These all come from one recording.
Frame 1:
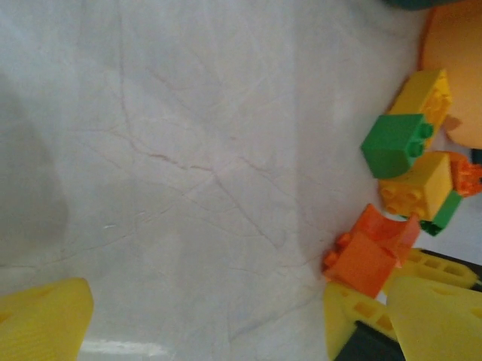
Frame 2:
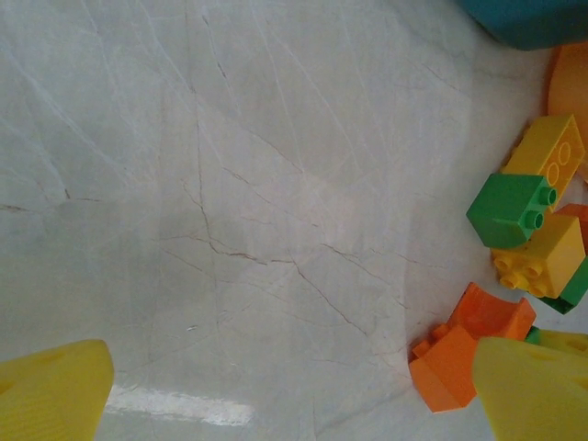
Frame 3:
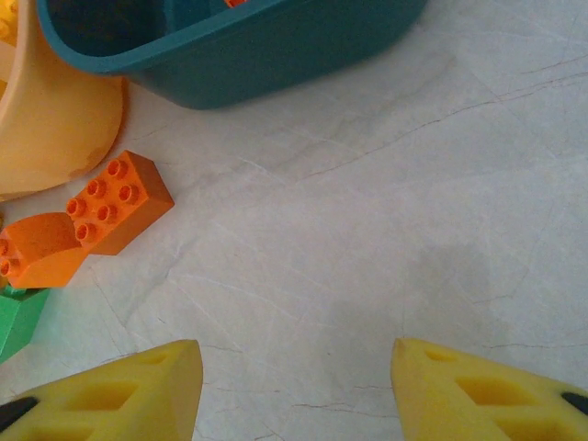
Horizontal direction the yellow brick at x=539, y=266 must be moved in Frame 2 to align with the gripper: left.
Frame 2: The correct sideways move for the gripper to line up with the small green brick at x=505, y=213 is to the right.
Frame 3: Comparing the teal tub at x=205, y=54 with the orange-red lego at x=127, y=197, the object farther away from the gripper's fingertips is the orange-red lego.
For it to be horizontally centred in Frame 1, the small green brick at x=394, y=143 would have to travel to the left.
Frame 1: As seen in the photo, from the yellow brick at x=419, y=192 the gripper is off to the left.
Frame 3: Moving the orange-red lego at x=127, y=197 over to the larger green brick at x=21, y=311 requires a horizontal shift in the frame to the left.
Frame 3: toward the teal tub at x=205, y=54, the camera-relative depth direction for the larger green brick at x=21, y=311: closer
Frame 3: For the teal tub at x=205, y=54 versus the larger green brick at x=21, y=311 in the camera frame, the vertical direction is up.
